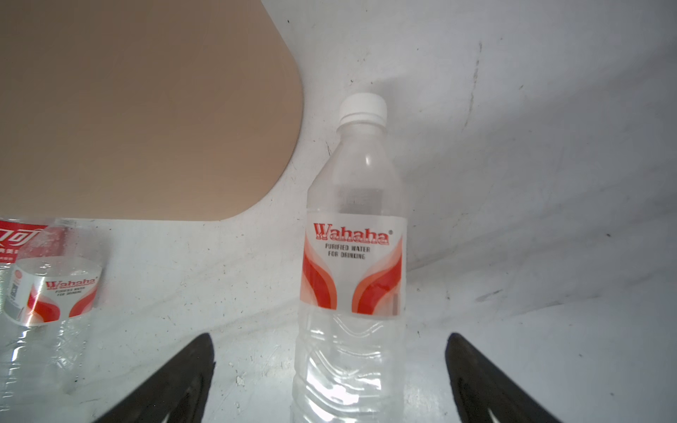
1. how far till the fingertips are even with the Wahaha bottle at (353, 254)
I'd say 37 mm.
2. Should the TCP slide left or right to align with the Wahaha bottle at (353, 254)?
Right for the Wahaha bottle at (353, 254).
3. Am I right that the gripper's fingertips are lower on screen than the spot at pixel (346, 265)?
Yes.
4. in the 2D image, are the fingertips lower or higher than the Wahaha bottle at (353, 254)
The fingertips are lower in the 2D image.
